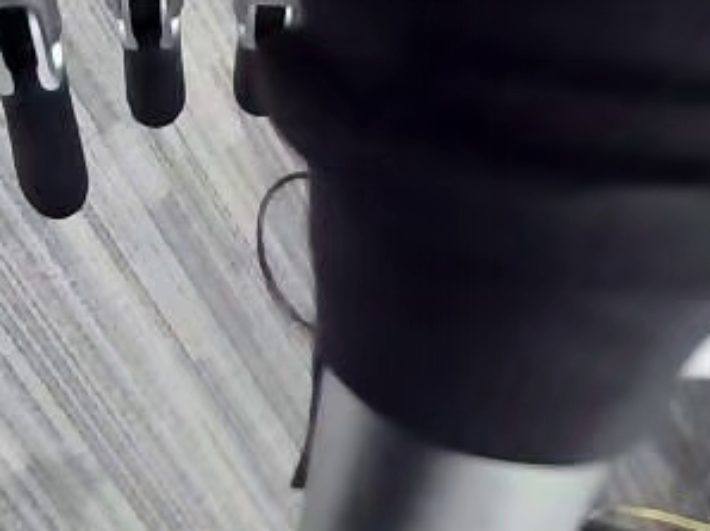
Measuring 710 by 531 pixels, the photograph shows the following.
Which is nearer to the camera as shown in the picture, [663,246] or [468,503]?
[663,246]

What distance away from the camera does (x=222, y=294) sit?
64.2cm

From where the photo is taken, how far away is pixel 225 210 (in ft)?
2.123

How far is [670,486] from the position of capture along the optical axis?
3.382ft

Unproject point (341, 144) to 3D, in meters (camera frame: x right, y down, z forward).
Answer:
(-0.001, -0.011, 0.066)

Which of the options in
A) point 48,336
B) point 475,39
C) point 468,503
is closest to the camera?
point 475,39

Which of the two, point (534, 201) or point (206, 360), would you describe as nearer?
point (534, 201)

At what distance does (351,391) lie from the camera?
0.081 meters

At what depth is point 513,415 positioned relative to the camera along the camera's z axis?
76 millimetres

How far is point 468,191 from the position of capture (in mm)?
62

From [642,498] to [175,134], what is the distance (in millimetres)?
739

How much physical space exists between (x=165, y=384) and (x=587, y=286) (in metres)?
0.577

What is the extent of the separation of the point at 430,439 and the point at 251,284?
0.591m

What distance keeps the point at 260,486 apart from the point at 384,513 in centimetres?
60.5

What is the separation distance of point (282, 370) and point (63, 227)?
24.3 cm

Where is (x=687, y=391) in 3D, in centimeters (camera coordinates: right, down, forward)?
(42.8, 16.2, 106.8)

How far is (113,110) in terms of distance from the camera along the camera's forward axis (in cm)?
58.0

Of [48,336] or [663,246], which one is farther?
[48,336]

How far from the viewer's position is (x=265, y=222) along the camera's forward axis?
674 millimetres

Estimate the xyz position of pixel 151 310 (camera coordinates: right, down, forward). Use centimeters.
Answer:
(-17.3, 3.9, 59.9)

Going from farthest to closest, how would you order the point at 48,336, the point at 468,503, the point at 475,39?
the point at 48,336
the point at 468,503
the point at 475,39

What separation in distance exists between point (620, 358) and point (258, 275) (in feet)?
1.992

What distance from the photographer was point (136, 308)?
0.590 metres
